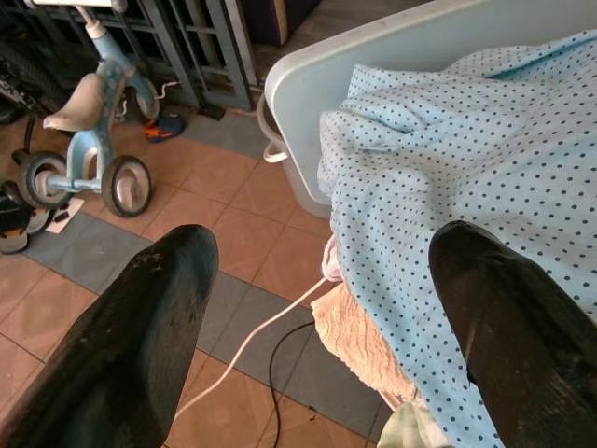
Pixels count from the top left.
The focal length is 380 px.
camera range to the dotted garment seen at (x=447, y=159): 25.0 centimetres
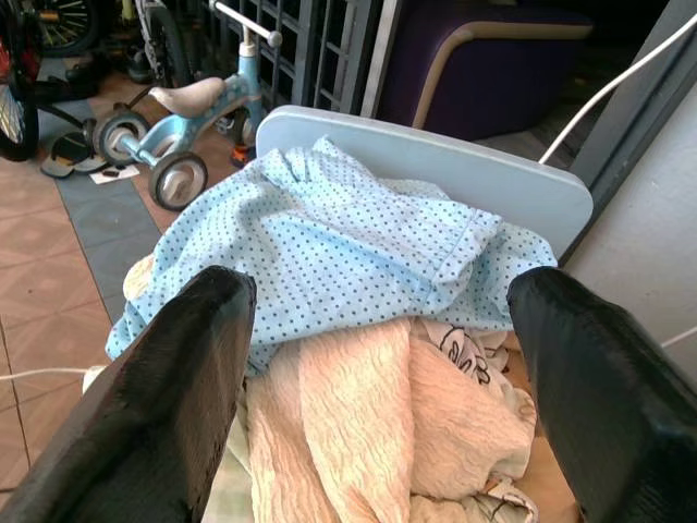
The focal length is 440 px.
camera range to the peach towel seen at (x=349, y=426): 22.3 centimetres
